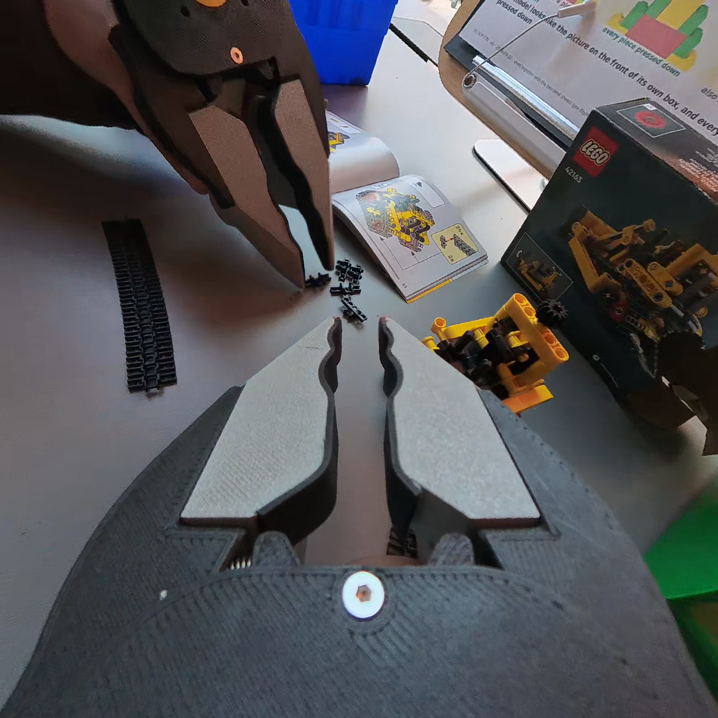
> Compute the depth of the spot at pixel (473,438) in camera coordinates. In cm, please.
The spot at pixel (473,438) sits about 8.0 cm away.
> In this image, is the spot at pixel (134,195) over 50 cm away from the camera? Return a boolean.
False
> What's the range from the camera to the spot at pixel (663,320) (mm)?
199 mm or so.
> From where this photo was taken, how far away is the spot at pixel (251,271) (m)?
0.227 m, roughly.
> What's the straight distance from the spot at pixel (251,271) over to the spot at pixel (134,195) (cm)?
9.9 cm
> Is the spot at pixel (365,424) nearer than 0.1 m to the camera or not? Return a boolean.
False
